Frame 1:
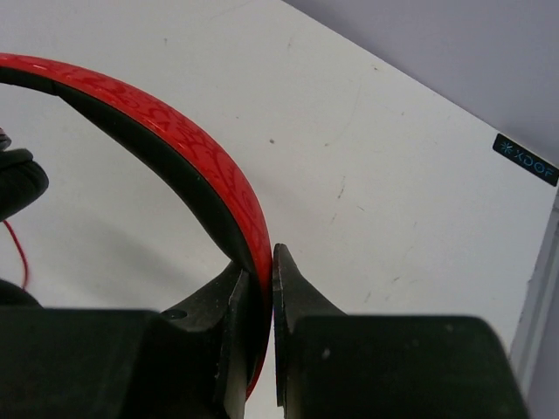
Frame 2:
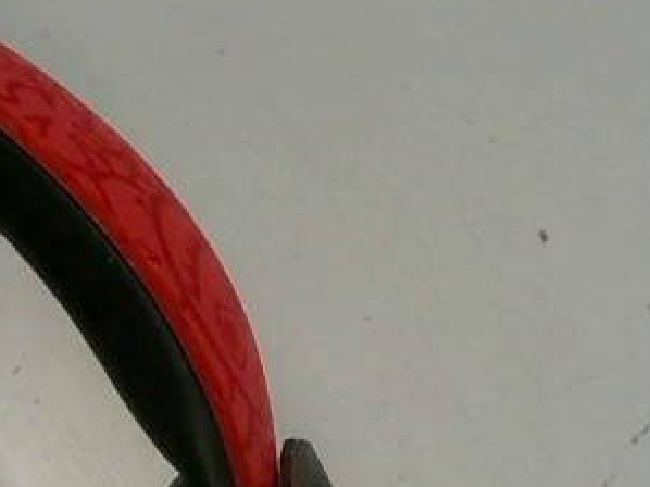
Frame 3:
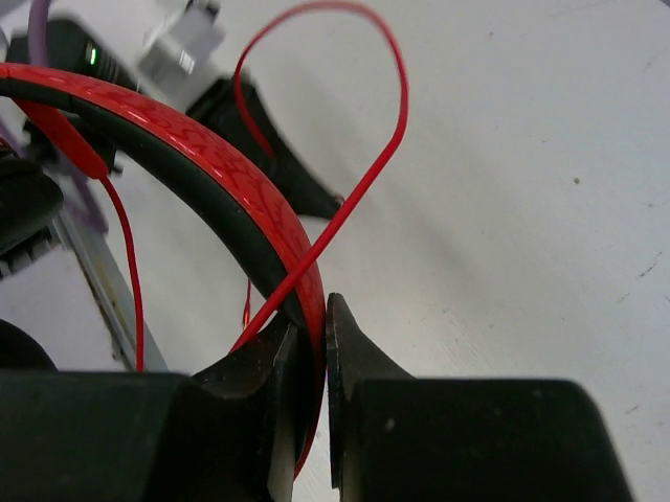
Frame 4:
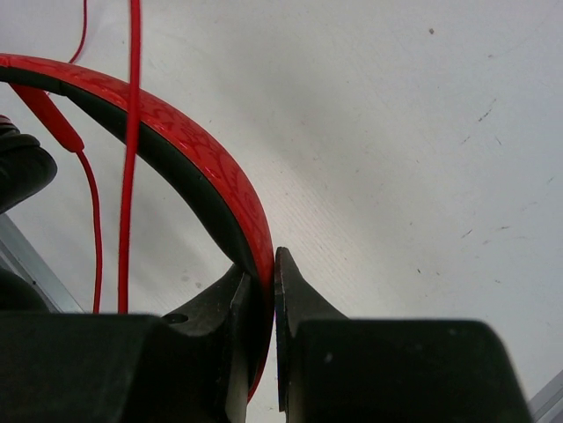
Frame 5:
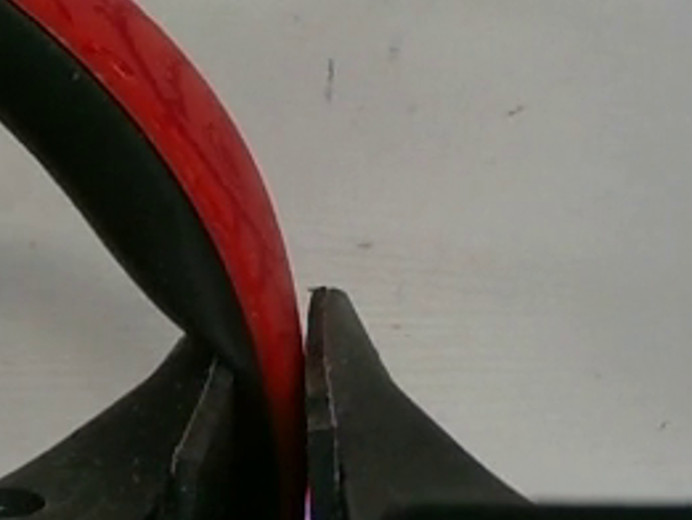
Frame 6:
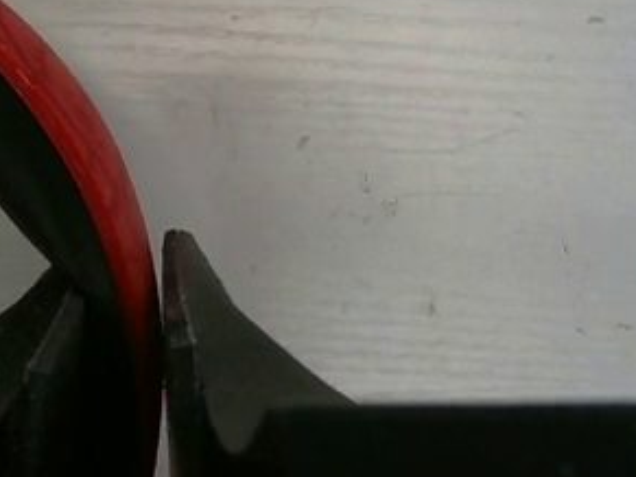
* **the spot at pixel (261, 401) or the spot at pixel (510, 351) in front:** The spot at pixel (261, 401).
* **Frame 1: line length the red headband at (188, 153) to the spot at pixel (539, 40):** 48.0 centimeters.
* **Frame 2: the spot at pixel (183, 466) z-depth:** 10.8 centimeters.
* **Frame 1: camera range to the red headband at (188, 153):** 10.1 centimeters.
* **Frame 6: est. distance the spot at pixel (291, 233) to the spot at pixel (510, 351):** 5.3 centimeters.
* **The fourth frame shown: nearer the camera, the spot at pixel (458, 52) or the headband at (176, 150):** The headband at (176, 150).
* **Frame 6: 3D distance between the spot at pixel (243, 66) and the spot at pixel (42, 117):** 8.2 centimeters.
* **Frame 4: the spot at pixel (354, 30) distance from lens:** 37.8 centimeters.
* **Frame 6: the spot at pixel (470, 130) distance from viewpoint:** 18.7 centimeters.
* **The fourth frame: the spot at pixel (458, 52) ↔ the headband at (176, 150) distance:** 40.2 centimeters.
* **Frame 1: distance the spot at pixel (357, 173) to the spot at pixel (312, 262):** 13.7 centimeters.
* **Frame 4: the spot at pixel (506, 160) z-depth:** 38.7 centimeters.
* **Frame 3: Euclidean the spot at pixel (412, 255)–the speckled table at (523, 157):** 16.5 centimeters.
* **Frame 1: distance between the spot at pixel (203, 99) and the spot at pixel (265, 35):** 14.3 centimeters.
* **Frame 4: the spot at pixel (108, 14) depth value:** 36.0 centimeters.
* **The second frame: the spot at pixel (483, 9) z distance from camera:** 48.0 centimeters.
